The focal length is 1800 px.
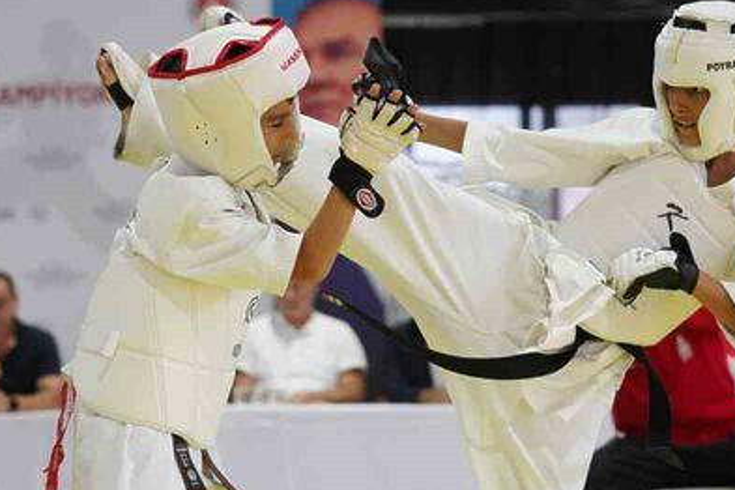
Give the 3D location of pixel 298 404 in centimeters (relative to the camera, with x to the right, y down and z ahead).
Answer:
(-26, 60, 671)

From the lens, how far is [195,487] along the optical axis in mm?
2735

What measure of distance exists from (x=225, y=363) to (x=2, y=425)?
3764 mm

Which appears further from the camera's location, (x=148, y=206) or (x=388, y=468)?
(x=388, y=468)

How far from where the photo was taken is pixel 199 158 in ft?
8.98

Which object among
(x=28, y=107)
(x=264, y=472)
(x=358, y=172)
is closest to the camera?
(x=358, y=172)

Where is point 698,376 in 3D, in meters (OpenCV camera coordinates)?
(1.00, 0.40, 5.52)

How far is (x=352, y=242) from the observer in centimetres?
302

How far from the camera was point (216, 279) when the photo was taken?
8.68ft

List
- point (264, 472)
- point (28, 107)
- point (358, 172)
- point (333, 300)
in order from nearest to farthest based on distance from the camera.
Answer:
point (358, 172) < point (333, 300) < point (264, 472) < point (28, 107)

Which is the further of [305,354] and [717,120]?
[305,354]

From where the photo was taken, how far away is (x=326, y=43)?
9709 millimetres

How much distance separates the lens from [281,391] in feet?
23.2

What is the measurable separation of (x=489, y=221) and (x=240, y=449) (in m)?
3.40

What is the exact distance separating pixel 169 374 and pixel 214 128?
38 centimetres

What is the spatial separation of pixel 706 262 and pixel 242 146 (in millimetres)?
996

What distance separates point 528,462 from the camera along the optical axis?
10.2 feet

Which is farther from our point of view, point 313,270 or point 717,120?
point 717,120

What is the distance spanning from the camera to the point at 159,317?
2723 mm

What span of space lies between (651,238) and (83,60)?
6.73 meters

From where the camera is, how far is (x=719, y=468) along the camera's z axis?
5.48m

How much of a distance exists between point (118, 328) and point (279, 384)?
449 cm

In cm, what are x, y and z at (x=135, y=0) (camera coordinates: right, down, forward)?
(-125, -131, 966)
